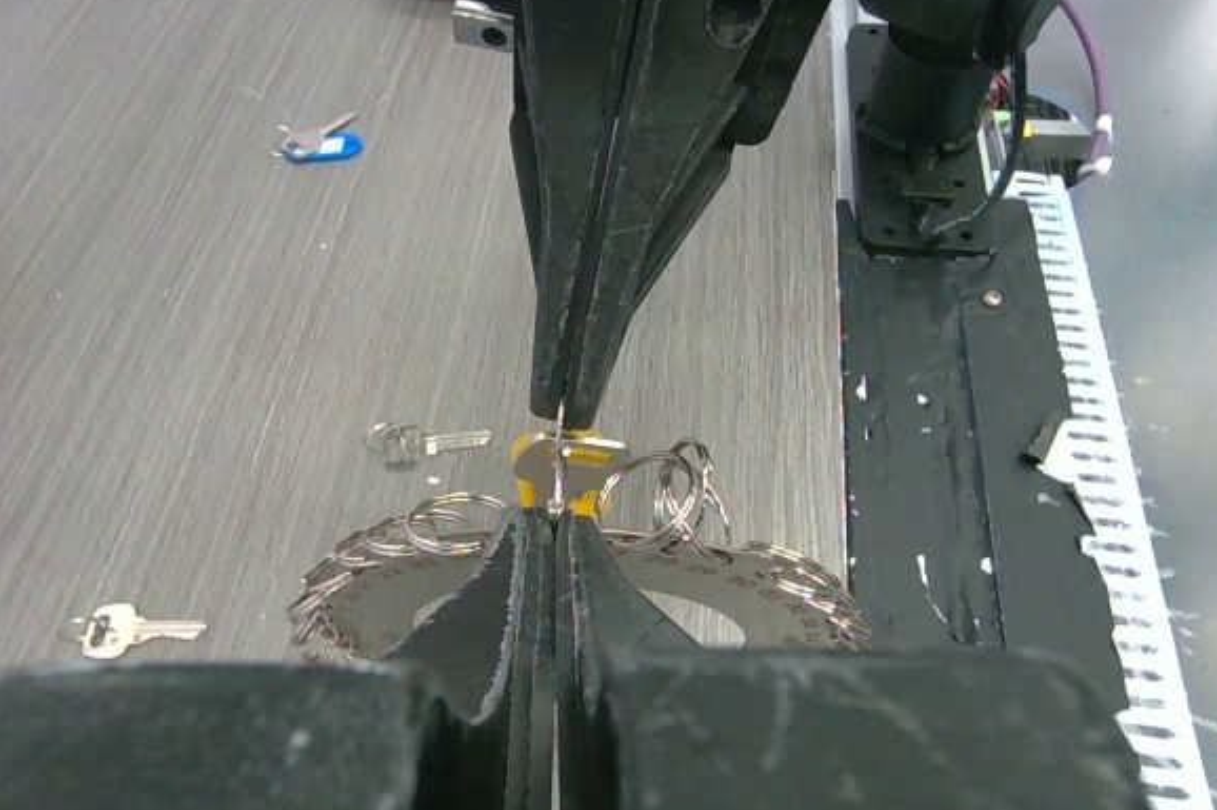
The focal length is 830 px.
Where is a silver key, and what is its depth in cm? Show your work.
Position in the image: (407, 444)
Opposite edges: (367, 447), (481, 447)
Span in pixels = 481 - 367 = 114 px
Actual span ~ 5.6 cm
Depth = focal length * actual span / span in pixels = 830 * 5.6 / 114 = 40.8 cm
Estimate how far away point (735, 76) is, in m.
0.144
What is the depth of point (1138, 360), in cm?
40.0
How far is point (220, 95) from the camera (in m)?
0.554
